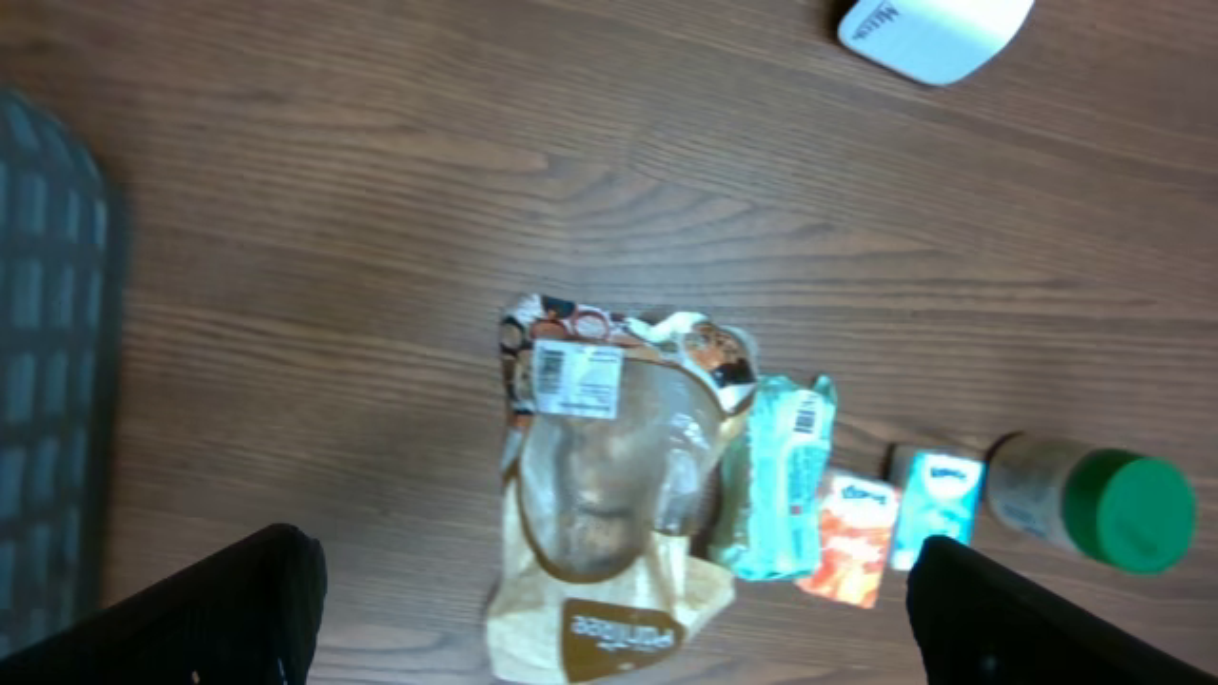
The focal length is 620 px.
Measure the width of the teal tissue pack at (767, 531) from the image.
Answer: Around 5.8 cm.
